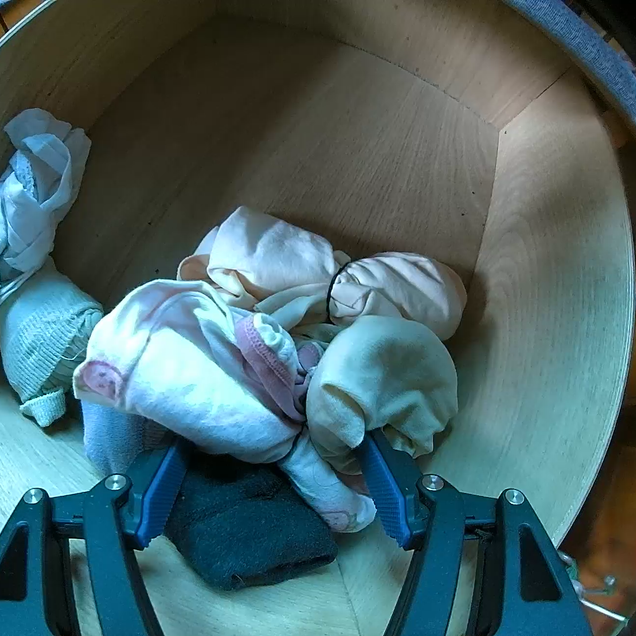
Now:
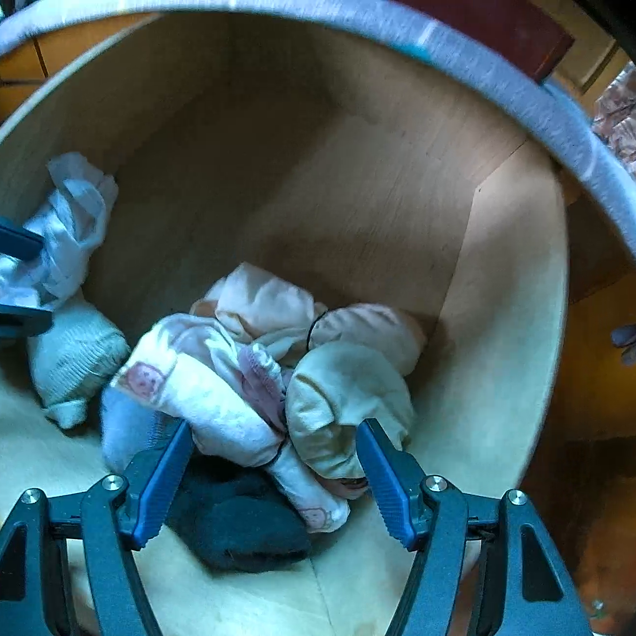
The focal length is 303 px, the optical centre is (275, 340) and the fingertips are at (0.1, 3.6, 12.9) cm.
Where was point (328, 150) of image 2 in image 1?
[332, 87]
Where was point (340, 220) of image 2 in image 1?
[352, 160]
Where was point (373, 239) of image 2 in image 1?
[395, 177]
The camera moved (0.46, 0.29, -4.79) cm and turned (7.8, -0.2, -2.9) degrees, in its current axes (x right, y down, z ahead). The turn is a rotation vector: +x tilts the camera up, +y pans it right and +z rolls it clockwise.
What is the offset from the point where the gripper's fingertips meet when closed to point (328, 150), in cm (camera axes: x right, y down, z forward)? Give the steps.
Same point in image 1: (332, 87)
Lens distortion: too large to triangulate
Estimated depth ≈ 23.4 cm
Right of the camera ≈ 4.9 cm
Down from the camera ≈ -17.5 cm
Offset = (right, down, depth) − fingertips = (4.9, -17.5, 23.4) − (0.1, 3.6, 12.9) = (4.8, -21.1, 10.5) cm
Is that point where the fingertips would close? no
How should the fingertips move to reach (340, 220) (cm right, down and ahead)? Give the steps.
Same point in image 1: (352, 160)
Lens distortion: too large to triangulate
Estimated depth ≈ 23.1 cm
Right of the camera ≈ 5.3 cm
Down from the camera ≈ -9.9 cm
Offset = (right, down, depth) − fingertips = (5.3, -9.9, 23.1) − (0.1, 3.6, 12.9) = (5.2, -13.5, 10.2) cm
Is that point where the fingertips would close? no
